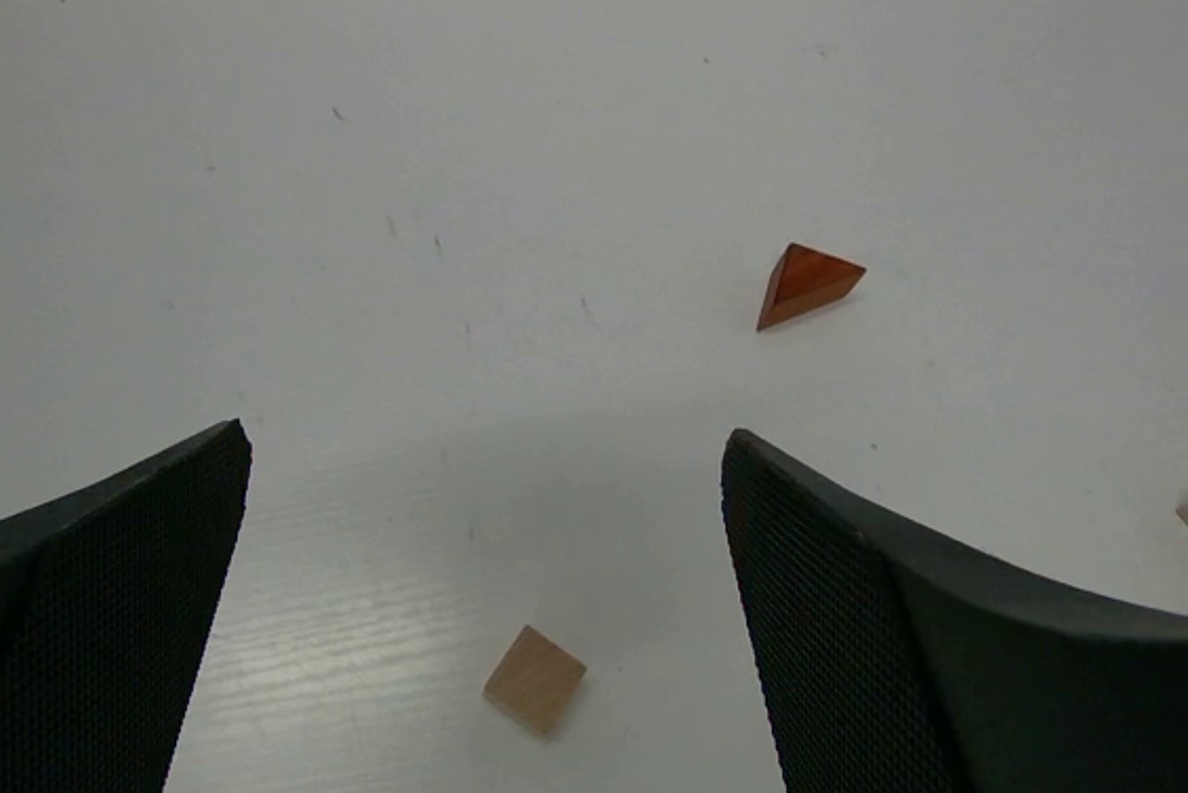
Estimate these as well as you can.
Query: The wedge would fall on which page of a book spread, left or right, if the image is printed as-is?
Result: right
Query: If the gripper were lined up over the wedge but meant to reach the cube at pixel column 535, row 678, which way should it shift in the image, left or right?
Result: left
